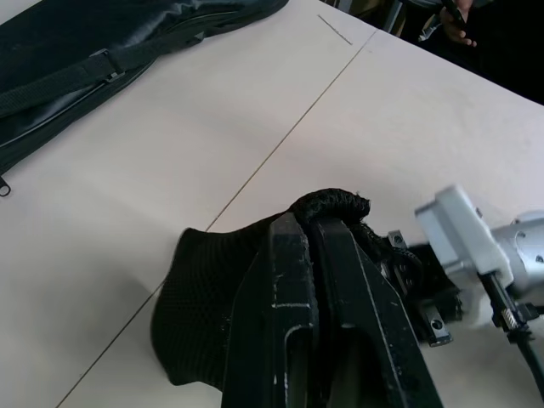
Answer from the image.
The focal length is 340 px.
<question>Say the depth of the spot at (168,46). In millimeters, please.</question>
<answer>361 mm</answer>
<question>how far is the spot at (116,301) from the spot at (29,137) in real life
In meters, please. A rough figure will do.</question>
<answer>0.15 m</answer>
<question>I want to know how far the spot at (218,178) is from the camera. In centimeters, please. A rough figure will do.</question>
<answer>30 cm</answer>
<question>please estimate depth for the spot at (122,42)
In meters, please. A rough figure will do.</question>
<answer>0.31 m</answer>
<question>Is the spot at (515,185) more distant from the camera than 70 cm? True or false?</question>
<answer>false</answer>
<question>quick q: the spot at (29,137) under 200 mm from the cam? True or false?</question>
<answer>false</answer>
